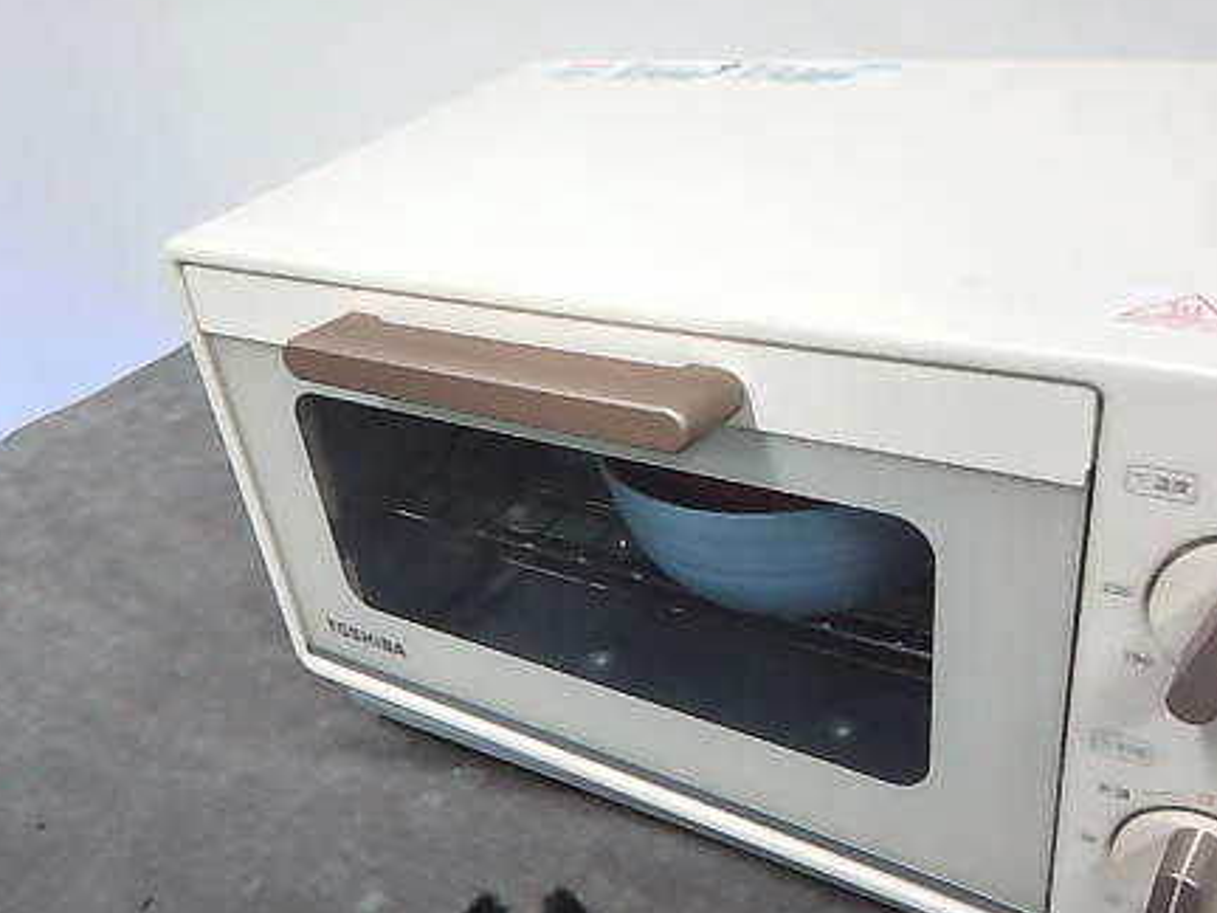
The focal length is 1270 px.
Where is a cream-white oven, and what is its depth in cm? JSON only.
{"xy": [812, 460], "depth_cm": 30.4}
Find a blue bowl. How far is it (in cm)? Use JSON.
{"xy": [798, 562], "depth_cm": 34.0}
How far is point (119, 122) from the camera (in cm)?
87.7
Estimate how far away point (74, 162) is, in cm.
90.9
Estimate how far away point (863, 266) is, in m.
0.302
